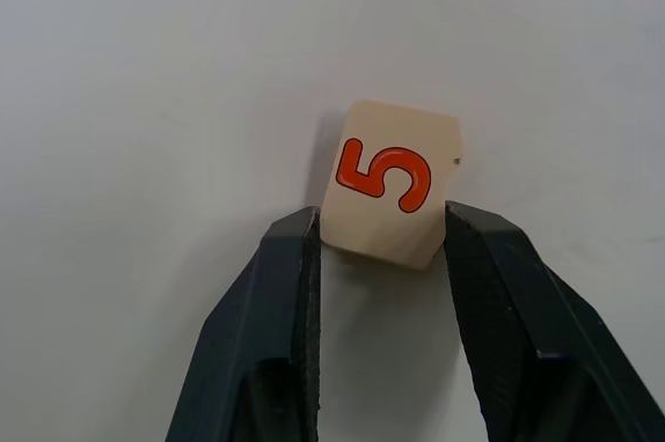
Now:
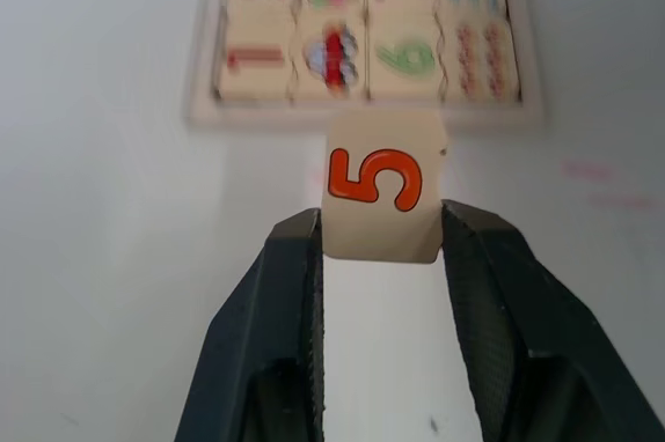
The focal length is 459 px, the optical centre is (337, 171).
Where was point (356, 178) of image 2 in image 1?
moved
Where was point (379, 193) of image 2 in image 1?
moved
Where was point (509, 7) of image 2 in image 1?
out of view
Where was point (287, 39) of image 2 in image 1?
out of view
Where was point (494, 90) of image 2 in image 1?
out of view
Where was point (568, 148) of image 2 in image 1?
out of view
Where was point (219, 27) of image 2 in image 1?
out of view
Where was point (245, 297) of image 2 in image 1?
on the gripper
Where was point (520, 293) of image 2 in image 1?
on the gripper
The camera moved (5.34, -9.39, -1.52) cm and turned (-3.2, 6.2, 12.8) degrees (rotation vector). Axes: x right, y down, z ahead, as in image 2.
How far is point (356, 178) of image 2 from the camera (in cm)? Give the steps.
Match in image 1: it moved, so can't triangulate
Estimated depth ≈ 10.1 cm
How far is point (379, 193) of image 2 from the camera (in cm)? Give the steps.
Match in image 1: it moved, so can't triangulate
Estimated depth ≈ 9.9 cm
